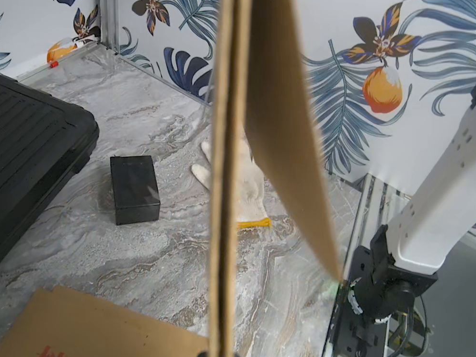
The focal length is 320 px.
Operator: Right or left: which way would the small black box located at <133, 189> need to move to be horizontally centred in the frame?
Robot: Right.
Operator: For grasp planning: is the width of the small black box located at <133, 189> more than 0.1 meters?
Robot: No.
